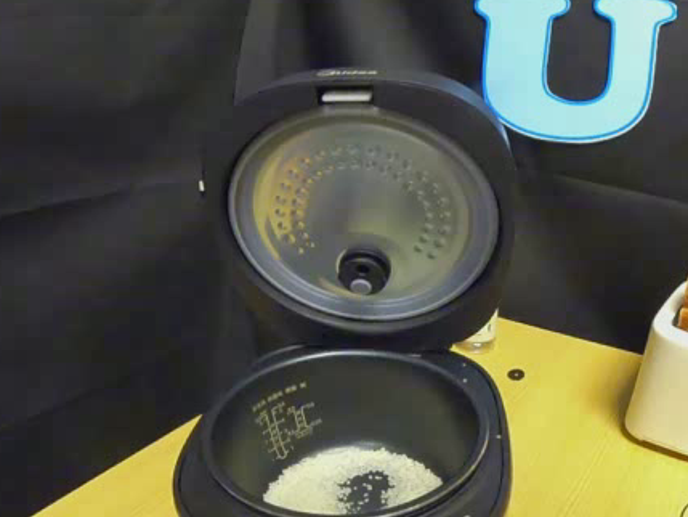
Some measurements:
range to the rice cooker at (347,469) (cm): 42.2
camera range to the spot at pixel (515,209) (cm): 33.6
depth of the spot at pixel (217,106) (cm): 104.6
the spot at pixel (326,82) range from camera (cm): 31.0
depth to the spot at pixel (546,442) (cm): 50.9
the spot at pixel (526,113) observed depth (cm): 78.9
